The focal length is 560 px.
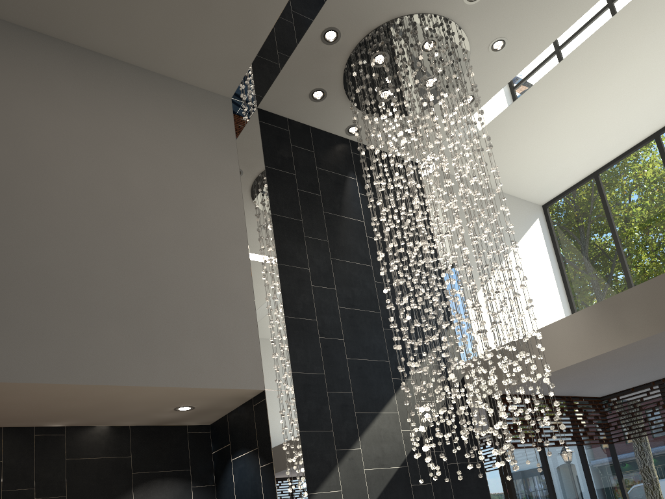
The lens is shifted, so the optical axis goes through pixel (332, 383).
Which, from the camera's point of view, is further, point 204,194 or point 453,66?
point 453,66

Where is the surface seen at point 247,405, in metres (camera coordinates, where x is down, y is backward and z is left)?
(0.20, -5.24, 0.80)

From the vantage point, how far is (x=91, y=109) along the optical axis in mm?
4834

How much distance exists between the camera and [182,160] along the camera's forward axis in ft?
17.1

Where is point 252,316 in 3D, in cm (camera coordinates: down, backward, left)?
(-62, -512, 73)

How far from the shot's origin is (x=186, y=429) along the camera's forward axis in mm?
5808

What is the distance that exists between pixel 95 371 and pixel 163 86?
2.98 m

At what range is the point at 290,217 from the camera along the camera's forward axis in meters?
5.74

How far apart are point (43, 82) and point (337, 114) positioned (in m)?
2.94

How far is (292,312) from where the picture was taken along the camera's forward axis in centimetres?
539

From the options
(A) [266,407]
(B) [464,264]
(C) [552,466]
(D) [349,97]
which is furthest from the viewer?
(C) [552,466]

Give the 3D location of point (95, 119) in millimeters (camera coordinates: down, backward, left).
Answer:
(-2275, -4825, 2040)

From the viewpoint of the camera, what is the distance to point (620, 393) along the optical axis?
7.62 meters

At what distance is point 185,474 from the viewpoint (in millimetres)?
5659

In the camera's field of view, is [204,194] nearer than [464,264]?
No

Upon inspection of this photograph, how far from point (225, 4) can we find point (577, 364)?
4.69 m

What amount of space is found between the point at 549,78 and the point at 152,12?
13.6ft

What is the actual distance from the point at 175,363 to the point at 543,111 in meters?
5.31

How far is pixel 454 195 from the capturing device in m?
4.92

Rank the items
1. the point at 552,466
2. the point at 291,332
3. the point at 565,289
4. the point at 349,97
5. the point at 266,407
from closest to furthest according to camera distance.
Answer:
the point at 266,407 < the point at 291,332 < the point at 349,97 < the point at 552,466 < the point at 565,289

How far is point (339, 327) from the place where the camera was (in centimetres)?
566

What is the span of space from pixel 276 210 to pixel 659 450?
18.5 feet
